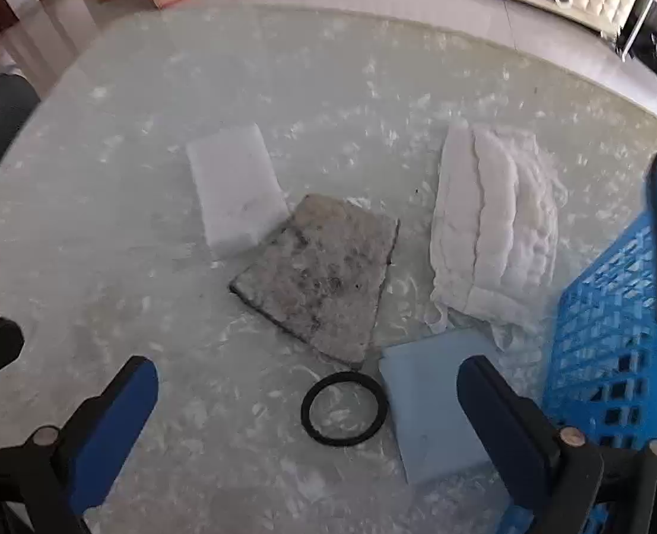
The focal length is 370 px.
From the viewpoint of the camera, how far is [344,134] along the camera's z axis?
0.24 m

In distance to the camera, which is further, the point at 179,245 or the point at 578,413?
the point at 179,245

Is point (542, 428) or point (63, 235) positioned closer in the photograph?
point (542, 428)

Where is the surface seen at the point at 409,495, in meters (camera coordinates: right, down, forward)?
(0.043, 0.119, 0.159)

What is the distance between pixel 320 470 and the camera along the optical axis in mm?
166

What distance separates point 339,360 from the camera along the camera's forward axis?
7.27 inches

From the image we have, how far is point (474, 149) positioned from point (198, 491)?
276mm

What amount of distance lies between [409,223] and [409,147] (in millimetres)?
60

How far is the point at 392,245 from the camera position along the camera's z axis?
20.7 centimetres

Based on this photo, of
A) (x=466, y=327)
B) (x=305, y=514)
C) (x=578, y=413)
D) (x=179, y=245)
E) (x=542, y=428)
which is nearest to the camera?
(x=542, y=428)

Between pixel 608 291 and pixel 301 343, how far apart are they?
16.8 centimetres

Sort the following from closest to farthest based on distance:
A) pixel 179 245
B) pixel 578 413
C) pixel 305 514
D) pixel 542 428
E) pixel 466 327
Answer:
pixel 542 428 → pixel 578 413 → pixel 305 514 → pixel 466 327 → pixel 179 245

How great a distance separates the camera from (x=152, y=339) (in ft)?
0.64

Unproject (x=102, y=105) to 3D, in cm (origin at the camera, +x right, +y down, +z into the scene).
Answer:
(-21.2, -15.2, 27.0)

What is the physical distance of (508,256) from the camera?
0.636 ft

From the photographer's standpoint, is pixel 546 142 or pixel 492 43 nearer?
pixel 546 142

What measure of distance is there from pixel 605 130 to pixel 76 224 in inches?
17.97

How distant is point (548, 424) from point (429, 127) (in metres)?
0.22

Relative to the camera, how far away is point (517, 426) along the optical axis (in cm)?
7.2

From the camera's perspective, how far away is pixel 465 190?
220mm

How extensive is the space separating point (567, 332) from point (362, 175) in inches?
6.29

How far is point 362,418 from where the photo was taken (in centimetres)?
17.5

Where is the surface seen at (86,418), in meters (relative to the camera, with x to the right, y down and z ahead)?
(-0.055, 0.036, 0.065)
